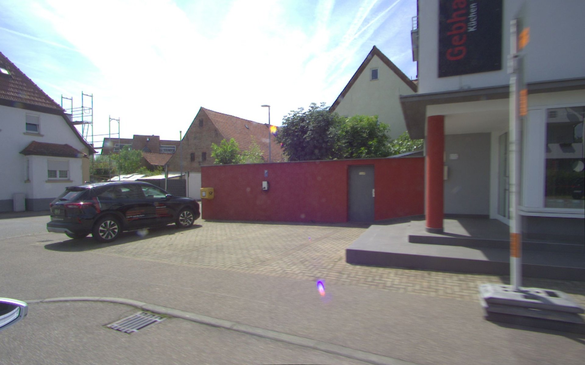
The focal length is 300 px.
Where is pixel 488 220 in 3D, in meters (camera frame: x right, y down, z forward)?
(5.17, 0.84, 7.92)

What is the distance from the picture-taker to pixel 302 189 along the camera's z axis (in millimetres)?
11093

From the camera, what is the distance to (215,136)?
34496mm

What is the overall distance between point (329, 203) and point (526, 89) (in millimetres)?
7721

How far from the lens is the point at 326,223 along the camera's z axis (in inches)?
415

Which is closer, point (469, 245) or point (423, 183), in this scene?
point (469, 245)

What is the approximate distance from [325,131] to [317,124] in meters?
0.92

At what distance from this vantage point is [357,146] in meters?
16.8

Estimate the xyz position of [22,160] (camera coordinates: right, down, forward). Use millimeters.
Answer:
(-16387, -1609, 18125)

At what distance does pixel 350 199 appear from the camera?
10.4m

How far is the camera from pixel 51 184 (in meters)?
18.9

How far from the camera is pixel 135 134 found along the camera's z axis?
79.4 m

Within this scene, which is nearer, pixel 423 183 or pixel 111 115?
pixel 423 183

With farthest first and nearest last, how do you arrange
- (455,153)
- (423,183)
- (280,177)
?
(280,177) > (423,183) > (455,153)

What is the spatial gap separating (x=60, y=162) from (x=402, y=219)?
69.7 feet

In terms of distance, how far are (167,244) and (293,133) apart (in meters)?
7.88

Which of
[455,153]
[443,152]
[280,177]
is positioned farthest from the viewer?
[280,177]

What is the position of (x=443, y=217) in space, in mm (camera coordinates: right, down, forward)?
(3006, 567, 5978)

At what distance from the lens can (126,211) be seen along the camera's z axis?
8.80 meters

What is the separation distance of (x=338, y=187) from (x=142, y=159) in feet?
128

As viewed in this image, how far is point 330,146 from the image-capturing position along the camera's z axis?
1335cm

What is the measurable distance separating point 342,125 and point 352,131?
4.60ft

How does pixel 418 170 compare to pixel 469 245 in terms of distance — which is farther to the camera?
pixel 418 170
